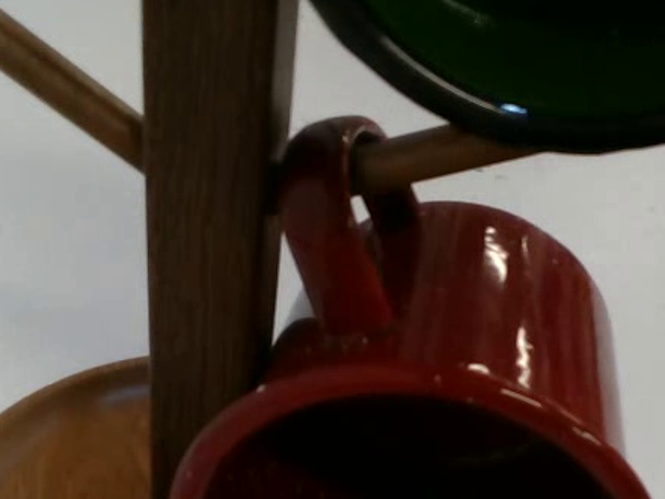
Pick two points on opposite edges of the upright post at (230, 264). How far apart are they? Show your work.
Physical size: about 2.6 cm
Edges: (148, 265), (276, 264)
Size in pixels = sqrt((276 - 148)^2 + (265 - 264)^2) = 128 px
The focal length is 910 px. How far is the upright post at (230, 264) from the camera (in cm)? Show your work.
Depth = focal length * physical size / size in pixels = 910 * 2.6 / 128 = 18.5 cm
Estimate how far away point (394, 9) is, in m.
0.127
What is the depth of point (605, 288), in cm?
43.2
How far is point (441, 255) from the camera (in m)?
0.191
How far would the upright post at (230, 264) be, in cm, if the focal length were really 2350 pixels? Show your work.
Depth = focal length * physical size / size in pixels = 2350 * 2.6 / 128 = 47.7 cm
